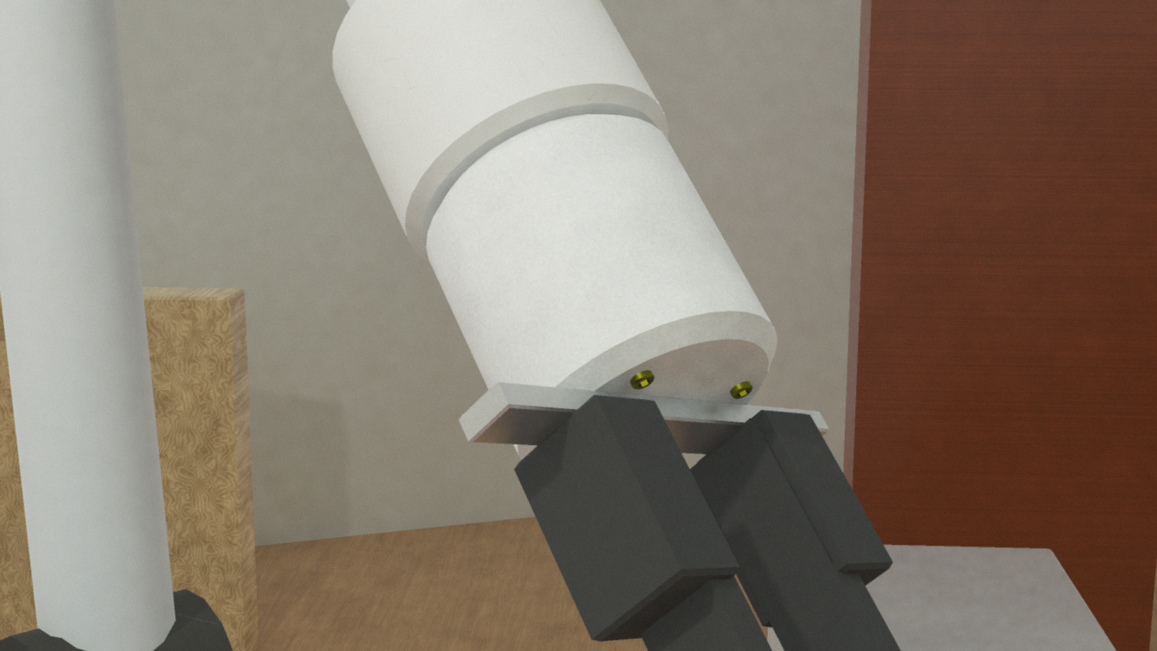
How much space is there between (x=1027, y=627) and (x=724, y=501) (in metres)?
1.18

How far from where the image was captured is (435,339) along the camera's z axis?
3.17m

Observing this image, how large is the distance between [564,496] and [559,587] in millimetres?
2649

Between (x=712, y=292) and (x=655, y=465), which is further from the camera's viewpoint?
(x=712, y=292)

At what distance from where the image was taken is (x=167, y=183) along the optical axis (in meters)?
2.95

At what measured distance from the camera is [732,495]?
357mm

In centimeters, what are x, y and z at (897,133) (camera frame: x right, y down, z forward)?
(47.3, -28.5, 242.5)

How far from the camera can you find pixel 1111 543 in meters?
2.53

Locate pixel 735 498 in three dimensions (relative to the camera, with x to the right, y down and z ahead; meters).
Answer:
(0.034, 0.038, 0.356)

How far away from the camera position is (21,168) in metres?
0.51

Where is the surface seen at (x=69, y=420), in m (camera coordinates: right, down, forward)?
(-0.162, 0.030, 0.521)

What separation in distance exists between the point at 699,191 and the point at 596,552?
3.01 metres

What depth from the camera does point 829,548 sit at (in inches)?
13.40

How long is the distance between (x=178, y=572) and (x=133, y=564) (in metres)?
2.11

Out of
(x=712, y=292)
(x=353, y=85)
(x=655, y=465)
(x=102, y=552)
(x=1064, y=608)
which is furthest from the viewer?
(x=1064, y=608)

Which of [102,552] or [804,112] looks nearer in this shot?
[102,552]

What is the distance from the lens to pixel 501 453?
3266mm

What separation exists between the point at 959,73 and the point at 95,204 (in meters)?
2.04

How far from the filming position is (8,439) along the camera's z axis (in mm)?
2533

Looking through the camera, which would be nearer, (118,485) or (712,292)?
(712,292)

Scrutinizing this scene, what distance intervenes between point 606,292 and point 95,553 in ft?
0.88

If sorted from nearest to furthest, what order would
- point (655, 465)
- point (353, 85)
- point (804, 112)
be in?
point (655, 465), point (353, 85), point (804, 112)

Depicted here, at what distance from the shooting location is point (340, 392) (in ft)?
10.28
